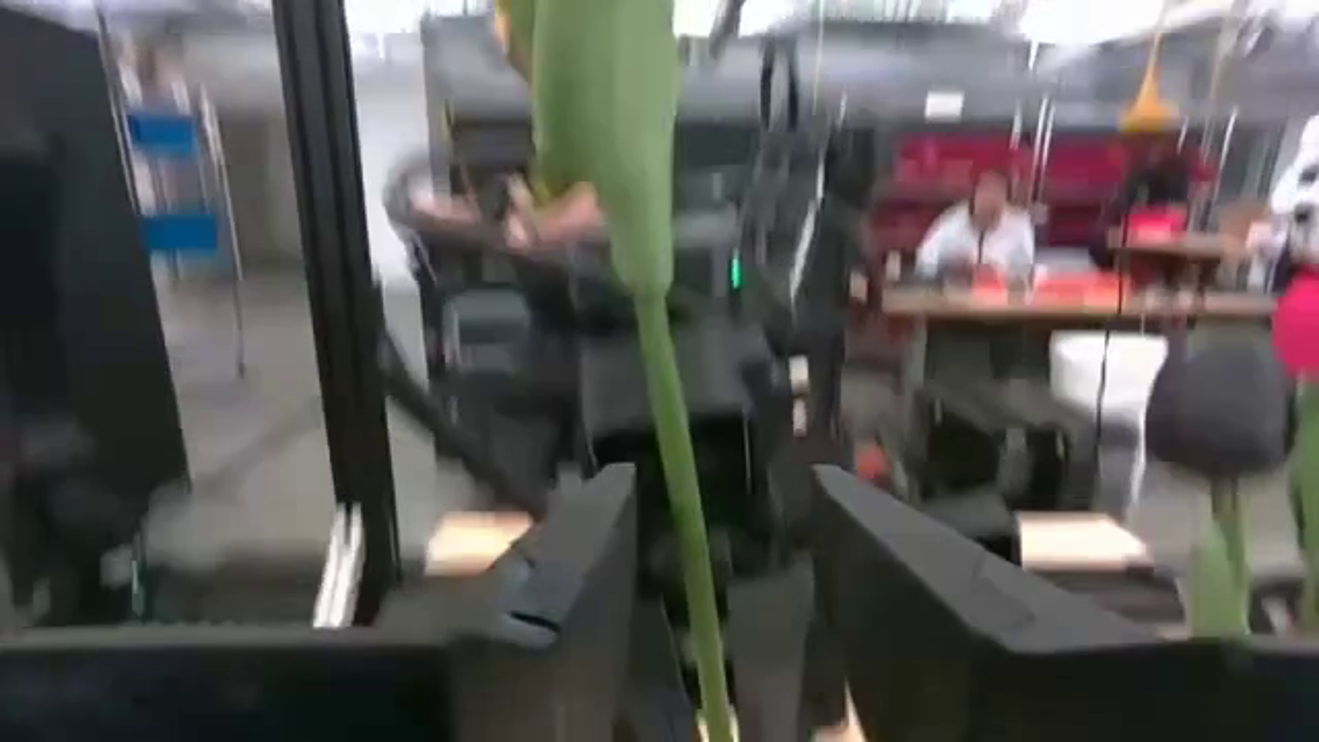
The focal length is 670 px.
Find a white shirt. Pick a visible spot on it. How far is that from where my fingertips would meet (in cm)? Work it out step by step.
Where the fingertips would meet: pixel (728, 488), depth ≈ 10.9 cm
White shirt: pixel (1000, 248), depth ≈ 332.4 cm
Forward = object depth − fingertip depth = 332.4 − 10.9 = 321.5 cm
Right of the fingertips ≈ 167.7 cm
Down from the fingertips ≈ -65.0 cm
Distance = √(forward² + right² + down²) = √(321.5² + 167.7² + (-65.0)²) = 368.4 cm
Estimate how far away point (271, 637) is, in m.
0.04
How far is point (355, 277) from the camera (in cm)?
47.5
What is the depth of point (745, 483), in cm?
19.1
